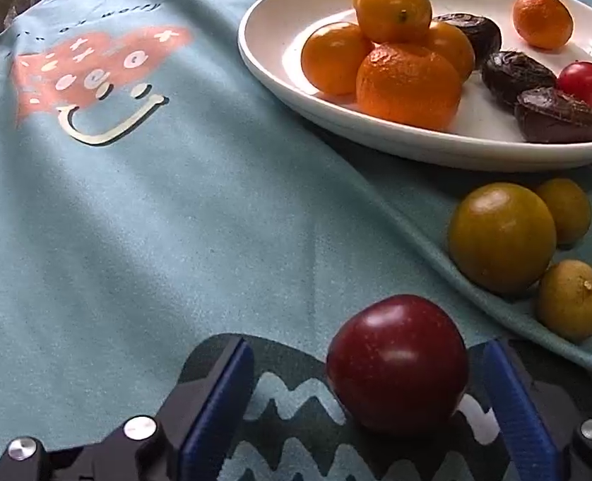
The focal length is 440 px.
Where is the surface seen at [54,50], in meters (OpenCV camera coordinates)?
(-0.218, -0.160, 0.311)

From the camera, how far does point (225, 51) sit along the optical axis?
0.258 metres

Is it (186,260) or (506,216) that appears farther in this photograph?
(186,260)

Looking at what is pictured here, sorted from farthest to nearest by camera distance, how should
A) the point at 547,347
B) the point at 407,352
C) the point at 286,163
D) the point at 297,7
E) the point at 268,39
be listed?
the point at 297,7 → the point at 268,39 → the point at 286,163 → the point at 547,347 → the point at 407,352

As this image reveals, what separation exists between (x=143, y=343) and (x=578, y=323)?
0.482 ft

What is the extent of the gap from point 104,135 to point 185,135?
0.053 meters

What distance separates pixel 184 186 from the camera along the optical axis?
193 millimetres

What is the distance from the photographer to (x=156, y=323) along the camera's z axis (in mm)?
149

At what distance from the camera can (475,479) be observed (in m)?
0.104

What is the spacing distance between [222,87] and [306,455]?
0.191m

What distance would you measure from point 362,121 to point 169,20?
231 mm

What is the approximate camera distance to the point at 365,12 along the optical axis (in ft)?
0.569

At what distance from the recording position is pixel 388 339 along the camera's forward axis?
10.3cm

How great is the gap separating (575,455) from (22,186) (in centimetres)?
25.3

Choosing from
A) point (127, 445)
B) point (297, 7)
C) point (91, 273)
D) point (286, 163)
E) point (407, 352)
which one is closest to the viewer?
point (127, 445)

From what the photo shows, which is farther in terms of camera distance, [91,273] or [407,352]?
[91,273]

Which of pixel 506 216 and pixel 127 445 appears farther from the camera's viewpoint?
pixel 506 216

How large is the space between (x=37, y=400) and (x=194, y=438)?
0.091 metres

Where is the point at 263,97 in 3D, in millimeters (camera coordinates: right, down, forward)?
(-19, -74, 217)

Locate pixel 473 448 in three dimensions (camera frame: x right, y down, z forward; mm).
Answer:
(51, 63, 111)

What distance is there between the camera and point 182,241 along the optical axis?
172 mm

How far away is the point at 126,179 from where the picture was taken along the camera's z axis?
0.198 meters

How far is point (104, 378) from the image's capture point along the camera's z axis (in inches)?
5.40
